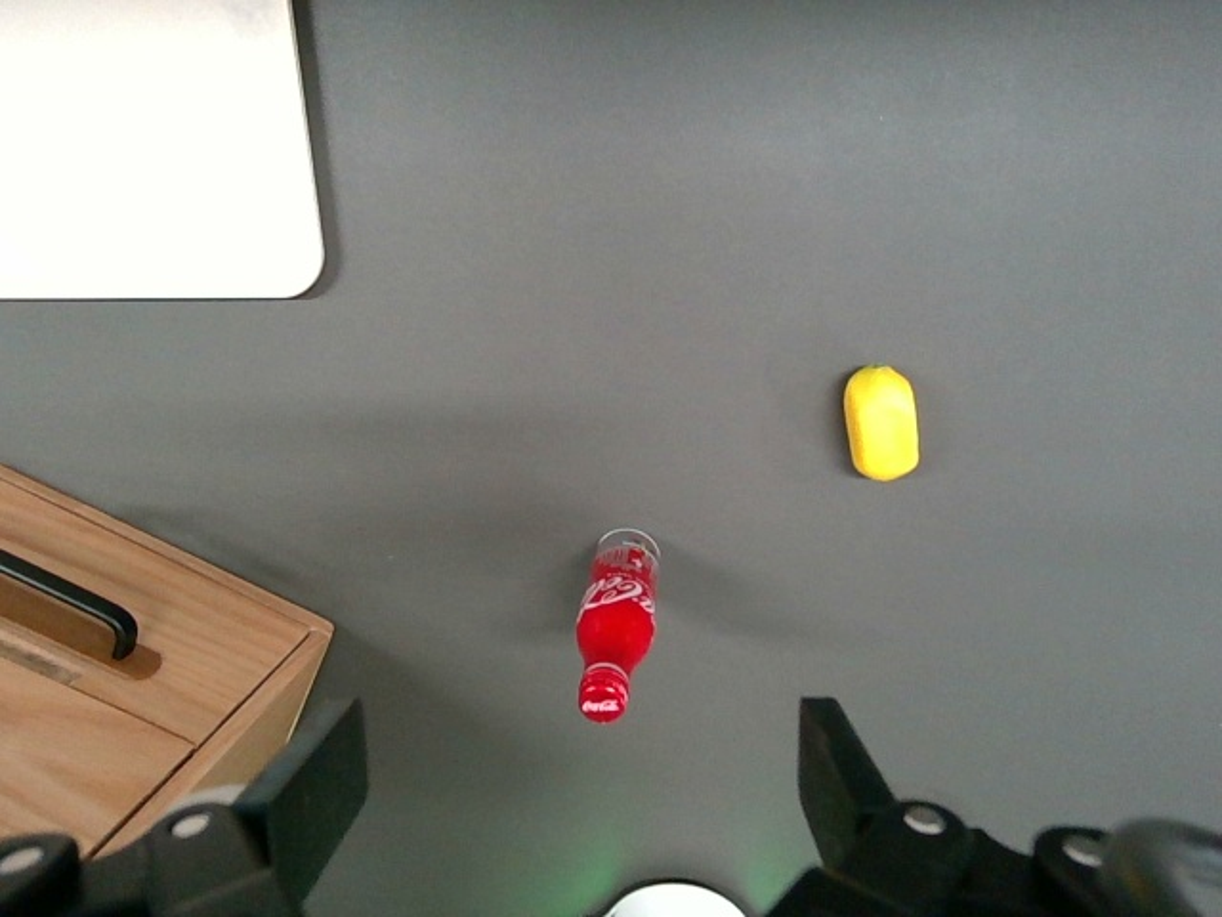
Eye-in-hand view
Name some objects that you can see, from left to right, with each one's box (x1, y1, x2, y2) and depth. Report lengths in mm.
1. wooden drawer box: [0, 466, 332, 854]; 522 mm
2. white board: [0, 0, 323, 300]; 515 mm
3. red Coca-Cola bottle: [577, 529, 661, 724]; 463 mm
4. yellow block: [844, 365, 918, 481]; 488 mm

